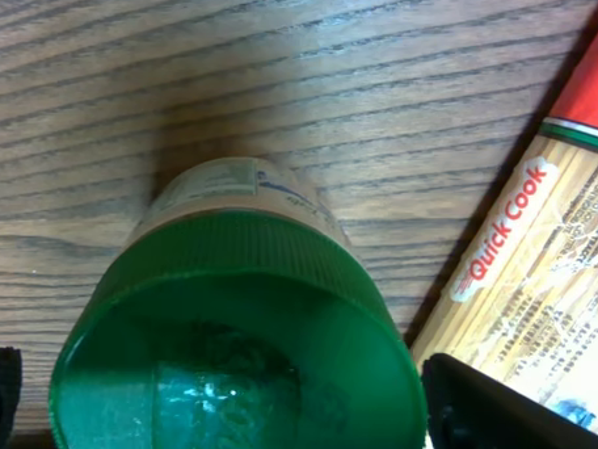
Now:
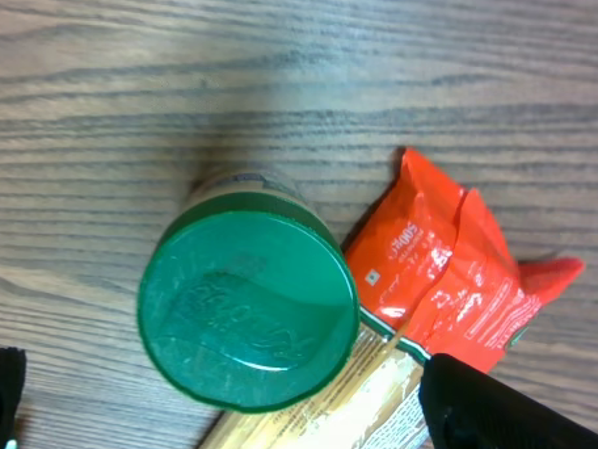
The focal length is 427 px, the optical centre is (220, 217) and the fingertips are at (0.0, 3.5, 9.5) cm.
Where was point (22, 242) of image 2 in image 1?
[72, 180]
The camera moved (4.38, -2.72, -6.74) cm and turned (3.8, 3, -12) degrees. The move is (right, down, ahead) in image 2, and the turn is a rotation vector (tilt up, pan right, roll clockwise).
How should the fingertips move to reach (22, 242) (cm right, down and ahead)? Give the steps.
Same point in image 1: (72, 180)
Lens distortion: small
Without the rotation = (72, 180) rotated by (-3.8, -3, 12) degrees = (56, 175)
Disparity in y = 175 - 242 = -67 px
Pixels from centre = 175 - 217 = -42 px
Depth = (focal length * move down - pixels from centre * move ahead) / disparity = (427 * (-2.72) - (-42) * (-6.74)) / (-67) = (-1161.44 - 283.08) / (-67) = -1444.52 / (-67) = 21.6 cm
Right of the camera = (x - centre x) * depth / focal length = (22 - 220) * 21.6 / 427 = -10.0 cm
Down from the camera = (y - centre y) * depth / focal length = (242 - 217) * 21.6 / 427 = 1.3 cm
Offset = (right, down, depth) - fingertips = (-10.0, 1.3, 21.6) - (0.0, 3.5, 9.5) = (-10.0, -2.2, 12.1) cm
Between the fingers? no
